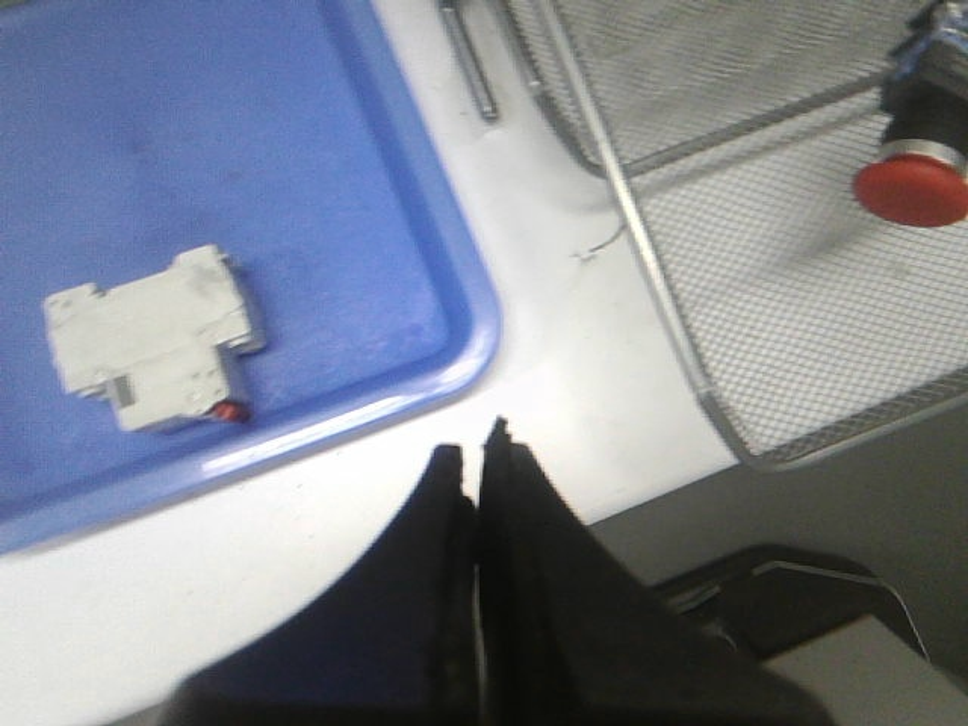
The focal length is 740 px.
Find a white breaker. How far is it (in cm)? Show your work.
Location: (153, 344)
Opposite edges: (62, 384), (252, 323)
Apparent size = sqrt((252 - 62)^2 + (384 - 323)^2) = 200 px
True size ≈ 7.7 cm
Distance from the camera = focal length * true size / apparent size = 740 * 7.7 / 200 = 28.5 cm
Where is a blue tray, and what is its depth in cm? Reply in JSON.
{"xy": [253, 127], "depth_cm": 36.1}
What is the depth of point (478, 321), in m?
0.32
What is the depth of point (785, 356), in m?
0.35
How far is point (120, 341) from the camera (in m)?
0.30
